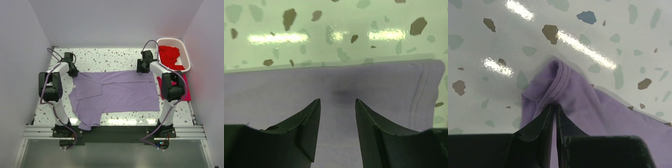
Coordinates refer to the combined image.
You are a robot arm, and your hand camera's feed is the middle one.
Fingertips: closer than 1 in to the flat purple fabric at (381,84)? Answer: no
